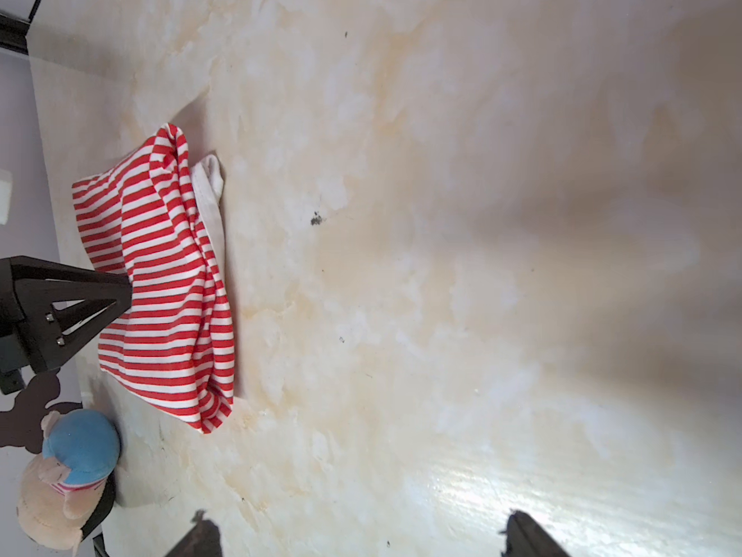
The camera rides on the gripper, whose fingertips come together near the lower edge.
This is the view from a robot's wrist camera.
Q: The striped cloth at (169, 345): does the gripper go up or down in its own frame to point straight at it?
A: down
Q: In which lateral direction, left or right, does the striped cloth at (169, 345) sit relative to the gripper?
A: left
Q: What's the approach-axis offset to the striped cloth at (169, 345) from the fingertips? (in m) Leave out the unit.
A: 0.173
